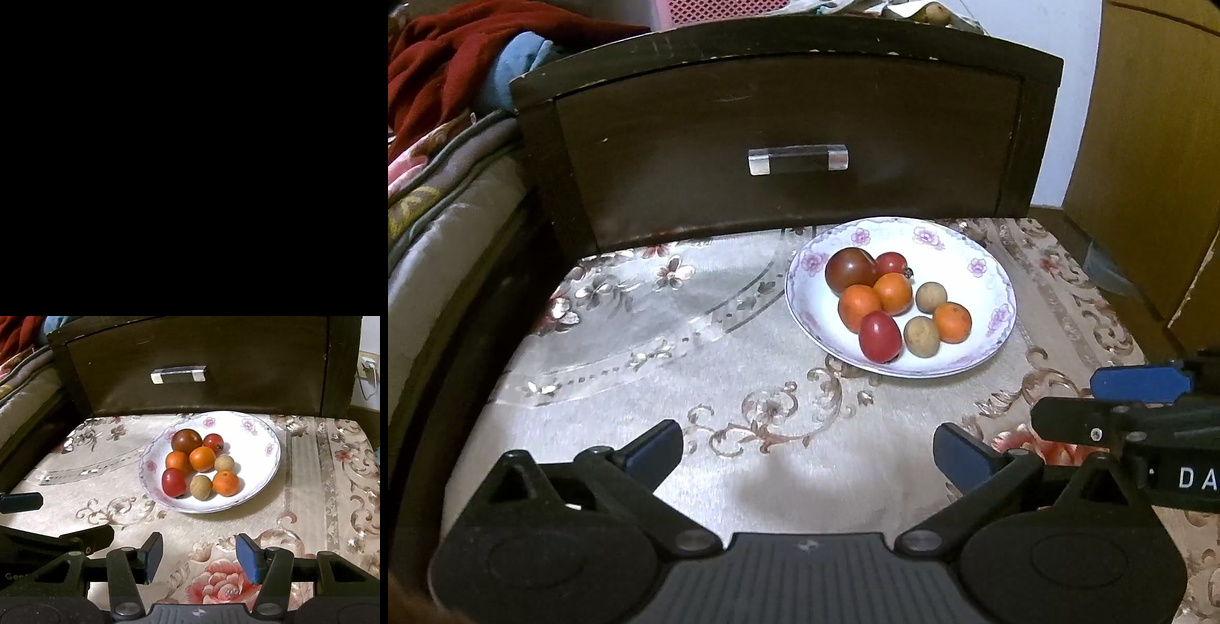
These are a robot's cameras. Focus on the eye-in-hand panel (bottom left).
Using depth, how far is pixel (212, 545) from the dark tomato at (186, 440) in m? Just the number. Answer: 0.138
So how far is pixel (210, 391) from the white floral plate at (258, 433) in m? Just the number. Answer: 0.114
Tell me which of the dark tomato at (186, 440) and pixel (307, 495) sits nearer to the lens. Answer: pixel (307, 495)
Camera-to-pixel (238, 384) range in m? Just the number. Answer: 0.351
